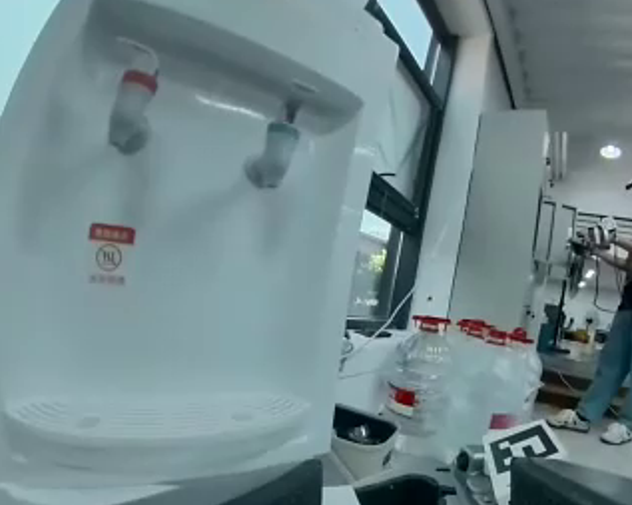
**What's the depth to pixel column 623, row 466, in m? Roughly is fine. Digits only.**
0.61

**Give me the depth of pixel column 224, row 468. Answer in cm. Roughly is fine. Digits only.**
21

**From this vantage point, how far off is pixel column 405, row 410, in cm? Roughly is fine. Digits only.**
92

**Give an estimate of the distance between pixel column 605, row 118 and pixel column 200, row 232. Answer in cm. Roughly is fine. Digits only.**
355

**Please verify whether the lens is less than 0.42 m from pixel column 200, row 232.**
yes

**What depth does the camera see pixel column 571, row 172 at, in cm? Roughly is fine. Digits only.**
526

